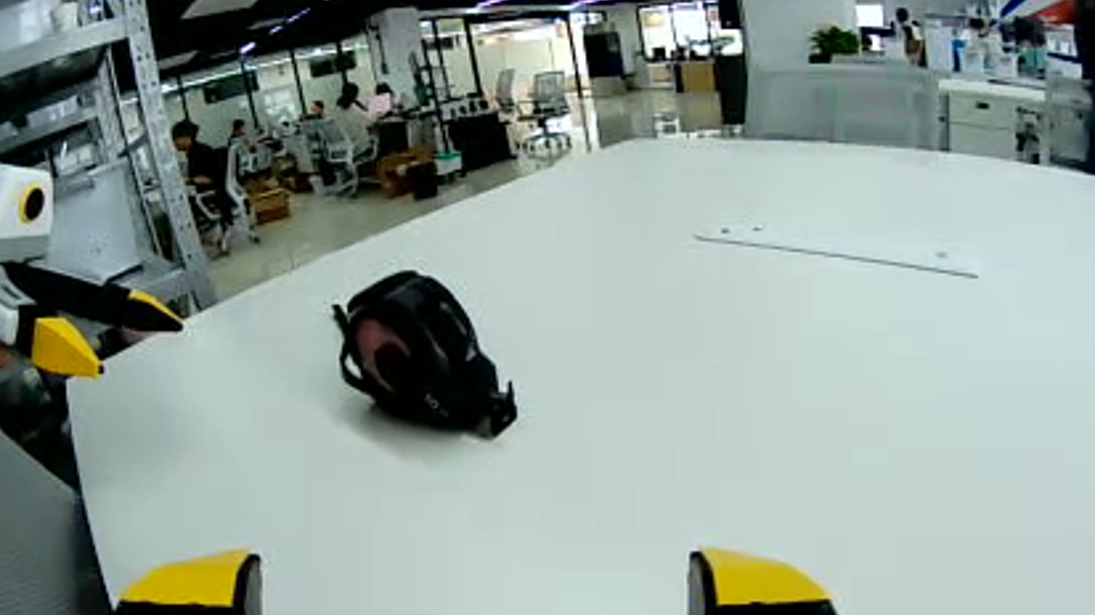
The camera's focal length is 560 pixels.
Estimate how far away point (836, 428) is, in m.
0.243
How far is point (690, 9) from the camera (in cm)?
478.0
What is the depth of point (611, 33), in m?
4.961
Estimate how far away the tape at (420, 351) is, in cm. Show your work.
Physical size ≈ 9.6 cm
Opposite edges: (370, 288), (456, 430)
Apparent size = √((456 - 370)² + (430 - 288)²) = 166 px
Depth = focal length × physical size / apparent size = 560 × 9.6 / 166 = 32.4 cm
